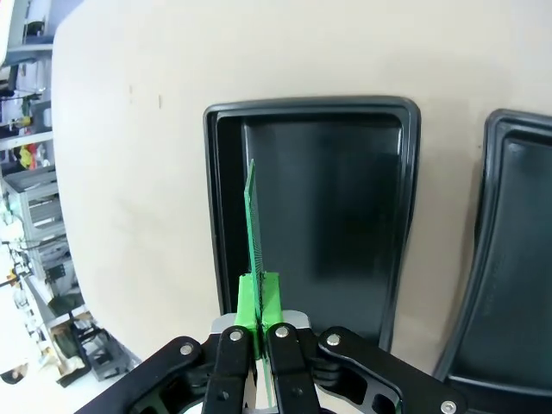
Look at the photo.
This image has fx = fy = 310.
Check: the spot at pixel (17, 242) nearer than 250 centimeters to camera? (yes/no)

yes

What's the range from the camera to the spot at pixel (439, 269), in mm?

173 millimeters

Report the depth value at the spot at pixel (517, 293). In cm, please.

14.4 centimeters

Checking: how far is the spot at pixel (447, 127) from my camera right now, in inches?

6.0 inches

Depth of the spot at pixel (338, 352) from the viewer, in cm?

9.3 centimeters

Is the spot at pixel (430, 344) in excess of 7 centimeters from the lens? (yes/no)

yes

